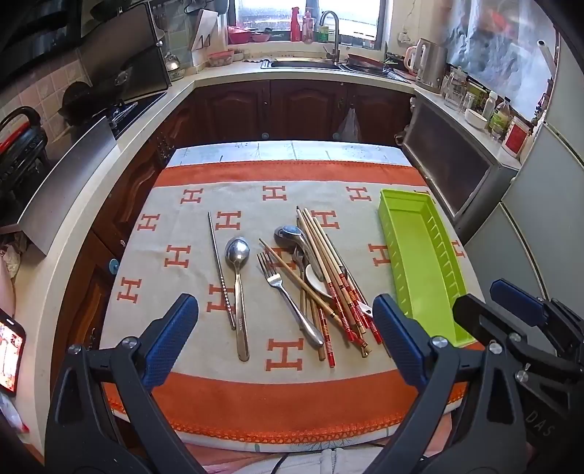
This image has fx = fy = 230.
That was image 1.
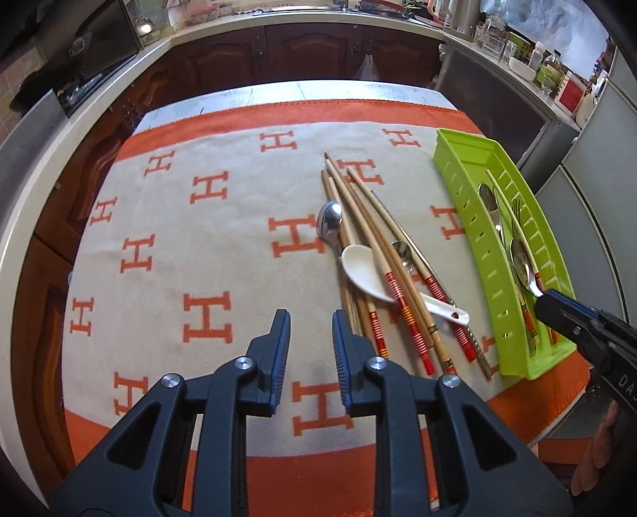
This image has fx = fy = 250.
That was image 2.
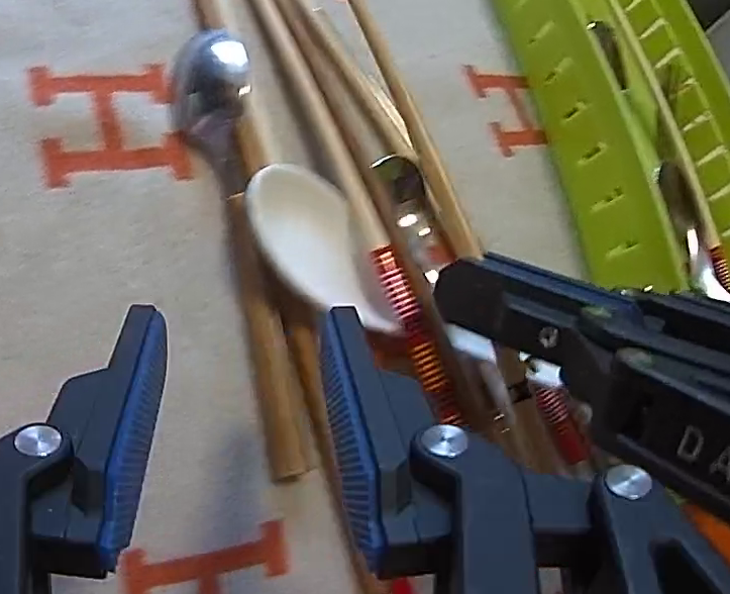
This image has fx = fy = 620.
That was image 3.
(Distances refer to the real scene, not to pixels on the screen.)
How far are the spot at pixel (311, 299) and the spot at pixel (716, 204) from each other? Approx. 236 millimetres
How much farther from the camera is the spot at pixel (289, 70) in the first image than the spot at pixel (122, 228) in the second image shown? 570 millimetres
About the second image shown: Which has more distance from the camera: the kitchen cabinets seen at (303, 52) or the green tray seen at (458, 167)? The kitchen cabinets
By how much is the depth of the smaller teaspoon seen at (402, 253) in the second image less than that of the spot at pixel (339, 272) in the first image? 106 millimetres
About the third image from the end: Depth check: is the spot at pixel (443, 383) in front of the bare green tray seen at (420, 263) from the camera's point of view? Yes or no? Yes
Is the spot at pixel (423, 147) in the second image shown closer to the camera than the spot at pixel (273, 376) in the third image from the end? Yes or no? No
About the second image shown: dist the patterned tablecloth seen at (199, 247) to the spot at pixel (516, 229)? Approx. 360 millimetres
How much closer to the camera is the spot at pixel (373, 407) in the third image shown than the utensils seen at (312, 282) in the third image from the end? 213 millimetres
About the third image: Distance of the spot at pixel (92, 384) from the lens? Approx. 89 millimetres
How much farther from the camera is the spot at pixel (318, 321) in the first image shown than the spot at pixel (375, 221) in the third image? 91 millimetres
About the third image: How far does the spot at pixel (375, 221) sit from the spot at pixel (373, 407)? Approx. 107 millimetres
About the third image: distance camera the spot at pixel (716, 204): Approx. 289 millimetres
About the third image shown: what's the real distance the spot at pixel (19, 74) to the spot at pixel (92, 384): Approx. 131 millimetres
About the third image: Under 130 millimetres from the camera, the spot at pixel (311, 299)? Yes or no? No
